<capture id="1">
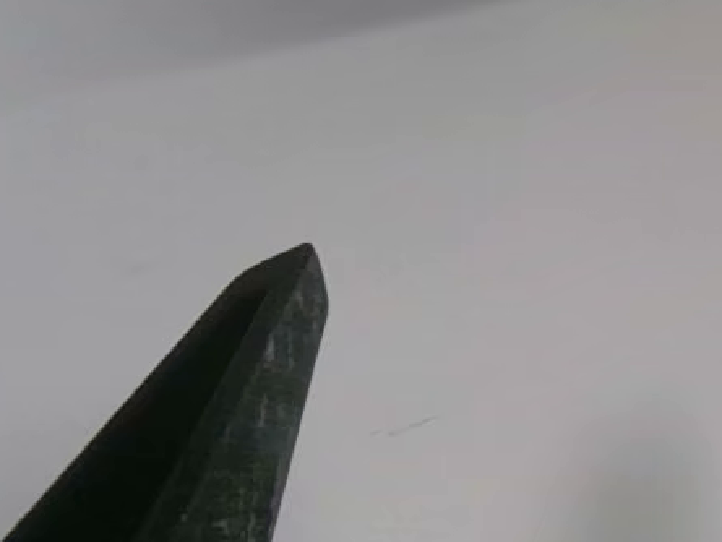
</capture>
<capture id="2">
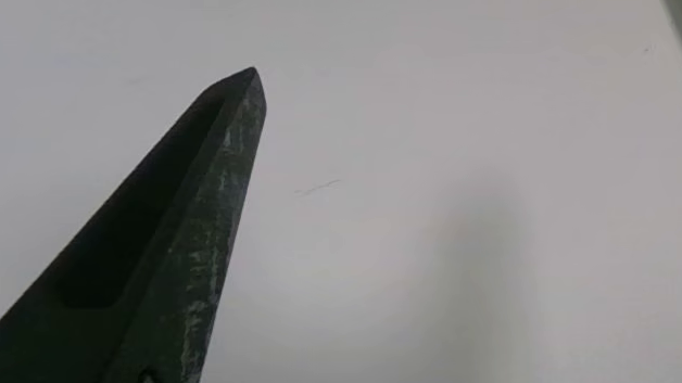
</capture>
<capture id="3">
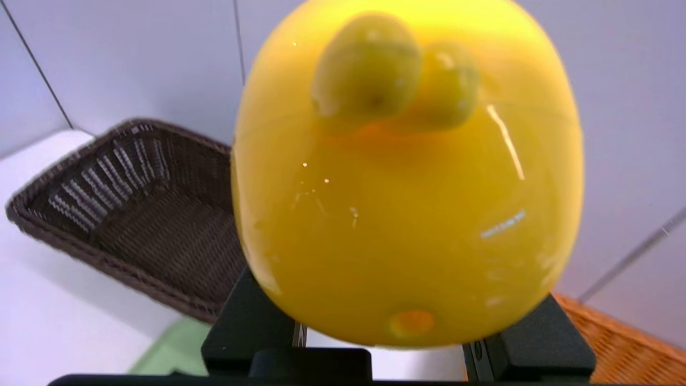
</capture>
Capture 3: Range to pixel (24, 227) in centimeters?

The depth of pixel (24, 227) is 34.2 cm.

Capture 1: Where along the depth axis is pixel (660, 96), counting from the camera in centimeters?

The estimated depth of pixel (660, 96) from the camera is 27.8 cm.

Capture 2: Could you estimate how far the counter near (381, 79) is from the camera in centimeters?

The counter near (381, 79) appears at a camera distance of 26.2 cm.

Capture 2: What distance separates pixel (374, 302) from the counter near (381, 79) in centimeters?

Pixel (374, 302) and the counter near (381, 79) sit about 8.3 cm from each other.

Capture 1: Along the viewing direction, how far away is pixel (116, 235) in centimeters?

The picture puts pixel (116, 235) at a depth of 30.3 cm.

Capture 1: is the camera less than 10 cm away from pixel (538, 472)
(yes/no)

No

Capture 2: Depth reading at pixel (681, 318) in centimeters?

The picture puts pixel (681, 318) at a depth of 20.7 cm.

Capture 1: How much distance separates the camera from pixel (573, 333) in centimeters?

Judging by eye, pixel (573, 333) is 25.0 cm from the camera.

